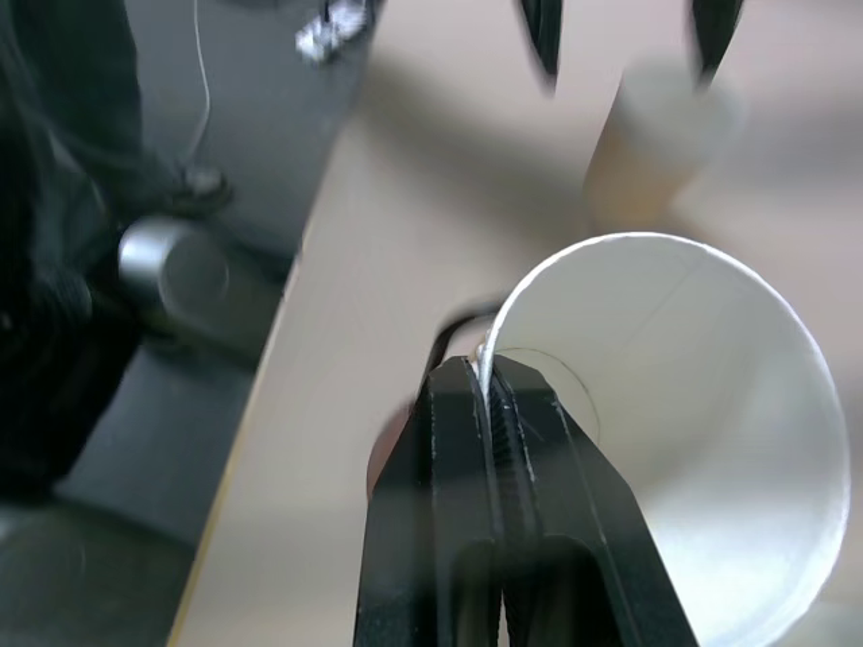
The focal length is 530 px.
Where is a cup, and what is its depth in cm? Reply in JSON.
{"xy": [715, 441], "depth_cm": 11.4}
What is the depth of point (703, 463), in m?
0.12
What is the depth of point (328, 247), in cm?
32.9
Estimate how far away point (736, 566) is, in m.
0.10
